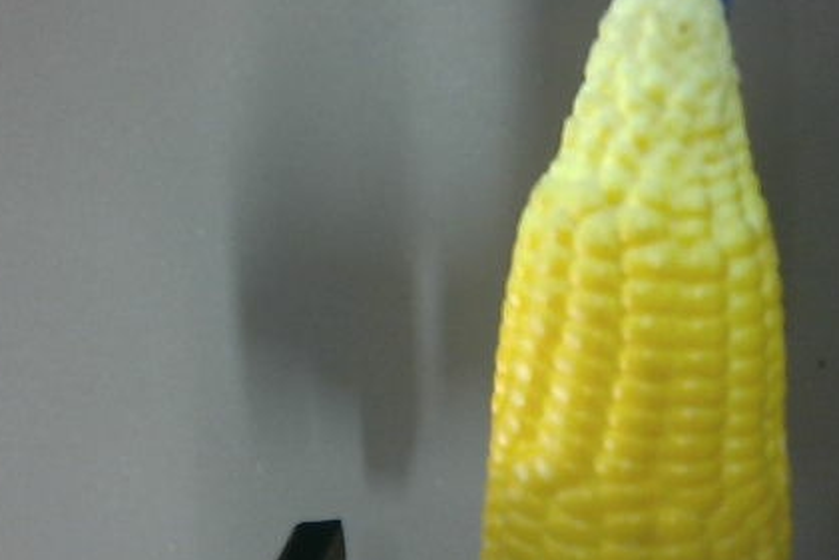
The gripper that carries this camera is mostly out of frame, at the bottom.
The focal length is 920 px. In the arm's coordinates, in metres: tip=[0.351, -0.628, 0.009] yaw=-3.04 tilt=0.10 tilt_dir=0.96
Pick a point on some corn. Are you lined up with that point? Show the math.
Corn: pixel (632, 399)
Going straight down, the gripper lands at: (620, 497)
Error right in the picture ≈ 0.002 m
Error up in the picture ≈ 0.041 m
Picture right, in the arm's axes = (cos(yaw), sin(yaw)) = (cos(-3.04), sin(-3.04)) = (-0.995, -0.101)
Picture up, in the arm's axes = (-sin(yaw), cos(yaw)) = (0.101, -0.995)
Move = error right × picture right + error up × picture up = 0.002 × (-0.995, -0.101) + 0.041 × (0.101, -0.995) = (0.002, -0.041) m
Target = tip + move = (0.351, -0.628) + (0.002, -0.041) = (0.353, -0.669) m
Length of the move = √(0.002² + (-0.041)²) = 0.041 m
Lined up (within 0.02 m)? 0.041 ≥ 0.02, so no
